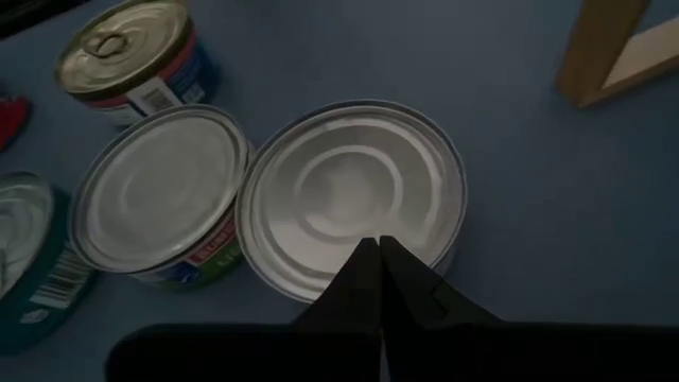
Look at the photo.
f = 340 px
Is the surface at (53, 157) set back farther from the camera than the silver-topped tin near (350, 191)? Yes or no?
yes
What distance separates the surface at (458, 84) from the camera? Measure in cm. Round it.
approx. 17 cm
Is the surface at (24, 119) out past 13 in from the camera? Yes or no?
no
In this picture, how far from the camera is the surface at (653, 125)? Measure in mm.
approx. 135 mm
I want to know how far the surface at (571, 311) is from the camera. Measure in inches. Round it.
approx. 4 in
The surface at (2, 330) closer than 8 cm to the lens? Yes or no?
no
